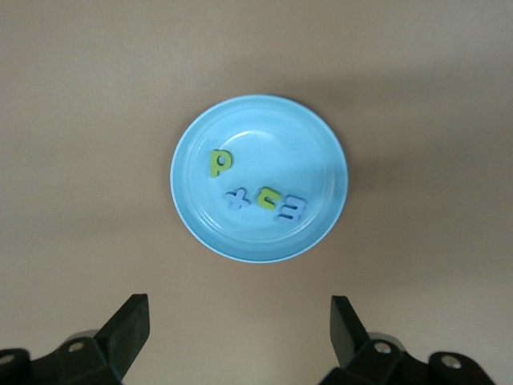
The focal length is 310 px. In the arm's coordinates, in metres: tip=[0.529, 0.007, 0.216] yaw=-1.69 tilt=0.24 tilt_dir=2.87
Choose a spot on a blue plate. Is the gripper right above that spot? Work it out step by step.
Blue plate: at (259, 166)
Where the gripper would land: (256, 188)
Offset right in the image: about 0.004 m
Offset up in the image: about 0.027 m
Image right, in the arm's axes = (cos(yaw), sin(yaw)) = (cos(-1.69), sin(-1.69)) = (-0.119, -0.993)
Image up, in the arm's axes = (-sin(yaw), cos(yaw)) = (0.993, -0.119)
Move = offset right * image right + offset up * image up = 0.004 * (-0.119, -0.993) + 0.027 * (0.993, -0.119) = (0.026, -0.007) m
New position = tip + move = (0.529, 0.007) + (0.026, -0.007) = (0.555, 0.000) m
Distance to move = sqrt(0.026^2 + (-0.007)^2) = 0.027 m
Lined up (within 0.02 m)? 0.027 >= 0.02, so no
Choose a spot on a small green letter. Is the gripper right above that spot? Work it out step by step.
Small green letter: at (220, 156)
Where the gripper would land: (256, 188)
Offset right in the image: about -0.042 m
Offset up in the image: about 0.039 m
Image right, in the arm's axes = (cos(yaw), sin(yaw)) = (cos(-1.69), sin(-1.69)) = (-0.119, -0.993)
Image up, in the arm's axes = (-sin(yaw), cos(yaw)) = (0.993, -0.119)
Move = offset right * image right + offset up * image up = -0.042 * (-0.119, -0.993) + 0.039 * (0.993, -0.119) = (0.044, 0.037) m
New position = tip + move = (0.529, 0.007) + (0.044, 0.037) = (0.573, 0.044) m
Distance to move = sqrt(0.044^2 + 0.037^2) = 0.057 m
Lined up (within 0.02 m)? 0.057 >= 0.02, so no
